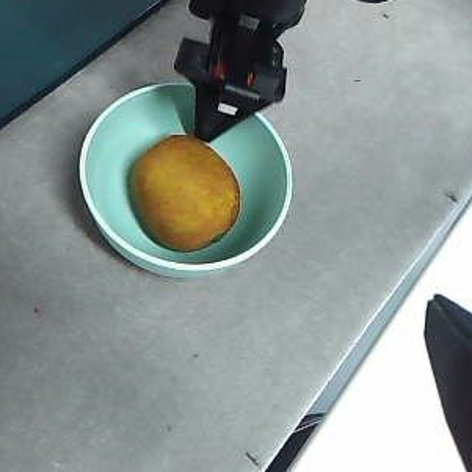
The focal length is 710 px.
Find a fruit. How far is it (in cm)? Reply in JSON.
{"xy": [182, 192], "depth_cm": 40.7}
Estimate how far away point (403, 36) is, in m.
0.553
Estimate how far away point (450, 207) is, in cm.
47.4
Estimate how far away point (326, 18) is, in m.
0.551
